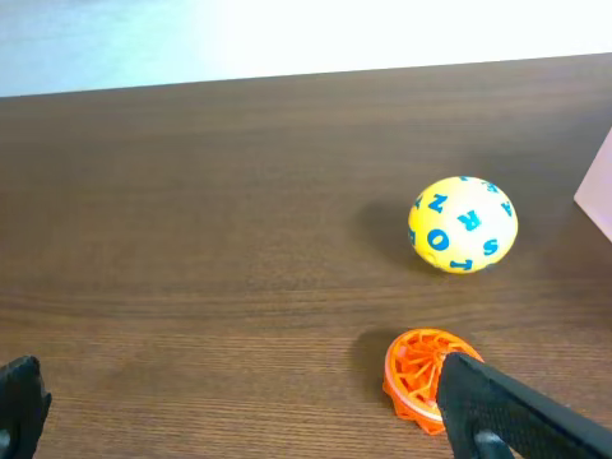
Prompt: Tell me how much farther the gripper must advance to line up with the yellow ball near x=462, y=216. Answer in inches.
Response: 6.4 inches ahead.

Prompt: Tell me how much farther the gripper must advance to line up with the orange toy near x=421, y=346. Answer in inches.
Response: 4.2 inches ahead.

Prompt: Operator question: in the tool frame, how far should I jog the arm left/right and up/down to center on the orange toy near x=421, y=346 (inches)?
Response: In gripper coordinates, pointing the fingers straight at the orange toy near x=421, y=346 calls for a shift of 3.8 inches right and 3.3 inches down.

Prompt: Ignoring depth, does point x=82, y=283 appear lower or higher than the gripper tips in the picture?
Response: Point x=82, y=283 is higher in the picture.

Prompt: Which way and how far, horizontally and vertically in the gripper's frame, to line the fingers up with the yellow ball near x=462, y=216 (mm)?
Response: It's 133 millimeters right and 31 millimeters down in the gripper's frame.

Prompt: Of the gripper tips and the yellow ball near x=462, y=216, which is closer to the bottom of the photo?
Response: The gripper tips are closer to the bottom edge than the yellow ball near x=462, y=216.

